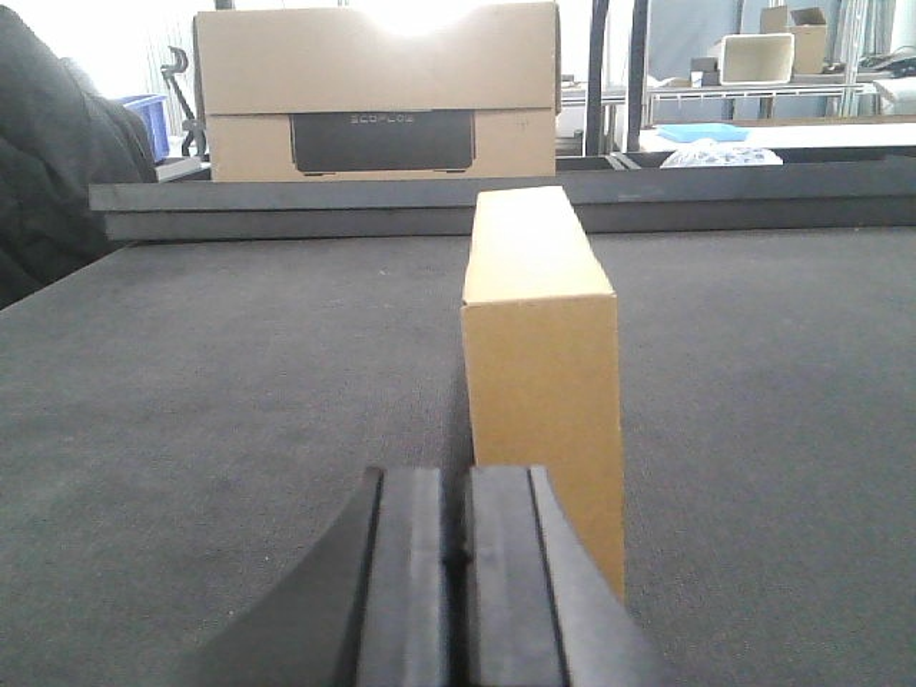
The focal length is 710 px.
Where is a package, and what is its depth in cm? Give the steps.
Location: (543, 345)
Edge pixels: (470, 396), (617, 390)
Span in the image = sqrt((617 - 470)^2 + (396 - 390)^2) = 147 px
Actual span: about 5.1 cm
Distance from the camera = focal length * actual span / span in the image = 710 * 5.1 / 147 = 24.6 cm
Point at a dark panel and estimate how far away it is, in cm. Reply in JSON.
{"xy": [384, 143], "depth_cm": 97.9}
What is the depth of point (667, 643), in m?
0.295
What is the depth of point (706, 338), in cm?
59.6
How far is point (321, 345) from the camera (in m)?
0.617
